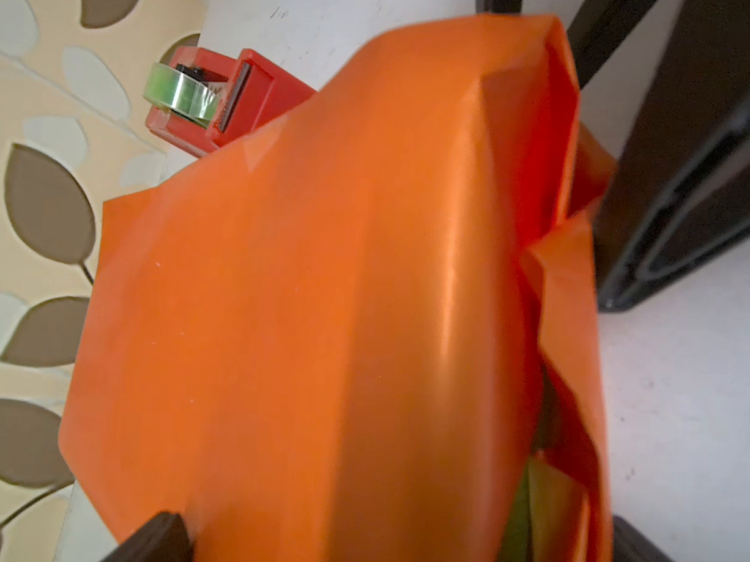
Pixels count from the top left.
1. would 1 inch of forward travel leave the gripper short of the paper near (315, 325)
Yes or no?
No.
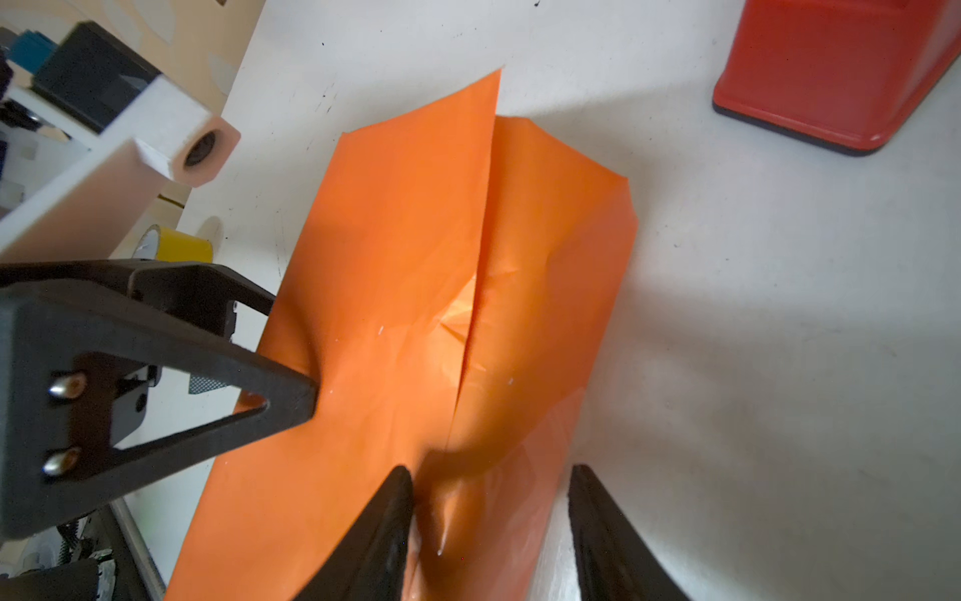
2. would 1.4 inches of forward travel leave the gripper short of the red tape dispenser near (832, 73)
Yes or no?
Yes.
